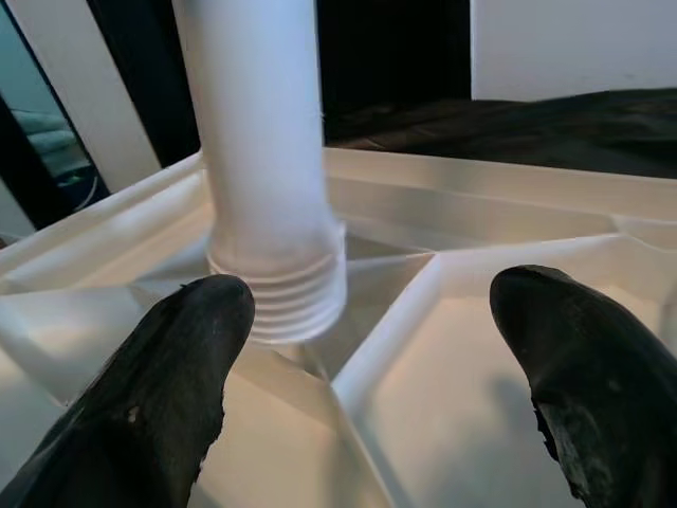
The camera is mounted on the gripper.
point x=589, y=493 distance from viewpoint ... 0.069 m.
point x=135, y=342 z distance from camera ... 0.069 m.
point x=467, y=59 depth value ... 0.536 m.
